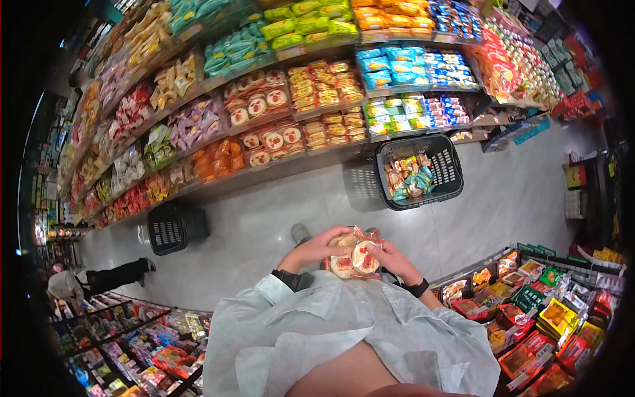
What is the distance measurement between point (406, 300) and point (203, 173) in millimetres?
1059

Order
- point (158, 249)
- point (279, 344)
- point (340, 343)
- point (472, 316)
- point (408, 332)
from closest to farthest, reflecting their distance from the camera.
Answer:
point (279, 344)
point (340, 343)
point (408, 332)
point (472, 316)
point (158, 249)

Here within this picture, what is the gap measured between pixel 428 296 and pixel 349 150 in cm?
104.5

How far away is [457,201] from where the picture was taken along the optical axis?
1.38 meters

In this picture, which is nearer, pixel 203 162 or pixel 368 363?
pixel 368 363

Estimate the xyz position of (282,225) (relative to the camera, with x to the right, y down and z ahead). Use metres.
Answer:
(-0.325, 0.172, 1.553)

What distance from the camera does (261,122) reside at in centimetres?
75.9

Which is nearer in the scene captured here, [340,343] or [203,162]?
[340,343]

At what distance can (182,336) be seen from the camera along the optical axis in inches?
47.52

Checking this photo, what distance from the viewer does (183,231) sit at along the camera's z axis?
1180mm

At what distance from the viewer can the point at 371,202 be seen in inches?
60.37

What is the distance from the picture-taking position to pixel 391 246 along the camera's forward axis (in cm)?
48.4

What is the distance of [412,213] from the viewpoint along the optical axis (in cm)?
146.6

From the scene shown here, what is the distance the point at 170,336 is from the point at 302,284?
1.69 meters

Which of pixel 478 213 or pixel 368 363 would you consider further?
pixel 478 213

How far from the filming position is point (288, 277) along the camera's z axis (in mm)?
453

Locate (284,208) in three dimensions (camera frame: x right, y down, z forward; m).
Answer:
(-0.309, 0.041, 1.550)

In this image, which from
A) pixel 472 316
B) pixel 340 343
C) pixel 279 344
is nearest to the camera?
pixel 279 344

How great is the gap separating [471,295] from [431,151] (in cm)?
116.5

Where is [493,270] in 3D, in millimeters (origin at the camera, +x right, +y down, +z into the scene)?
(1353, 541, 1135)

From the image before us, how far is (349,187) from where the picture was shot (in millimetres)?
1514

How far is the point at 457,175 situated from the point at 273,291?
1148mm

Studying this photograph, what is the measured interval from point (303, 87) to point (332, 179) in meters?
0.85
